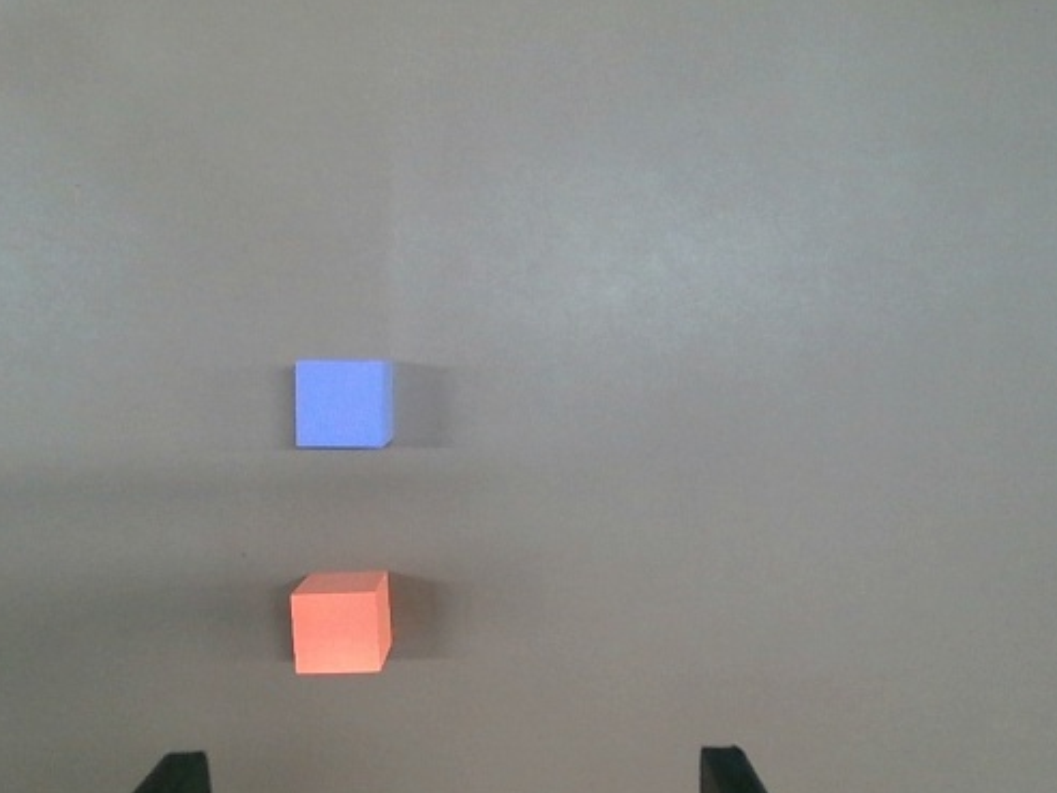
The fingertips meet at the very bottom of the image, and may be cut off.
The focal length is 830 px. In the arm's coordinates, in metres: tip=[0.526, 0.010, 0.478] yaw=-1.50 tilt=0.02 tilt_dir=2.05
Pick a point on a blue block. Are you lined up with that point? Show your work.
Blue block: pixel (341, 393)
Going straight down, the gripper lands at: (504, 461)
Gap right in the image ~ -0.110 m
Gap up in the image ~ 0.056 m
Image right, in the arm's axes = (cos(yaw), sin(yaw)) = (cos(-1.50), sin(-1.50)) = (0.071, -0.997)
Image up, in the arm's axes = (-sin(yaw), cos(yaw)) = (0.997, 0.071)
Move = gap right * image right + gap up * image up = -0.110 * (0.071, -0.997) + 0.056 * (0.997, 0.071) = (0.048, 0.114) m
New position = tip + move = (0.526, 0.010) + (0.048, 0.114) = (0.574, 0.124) m
Distance to move = sqrt(0.048**2 + 0.114**2) = 0.124 m
Lined up (within 0.02 m)? 0.124 >= 0.02, so no
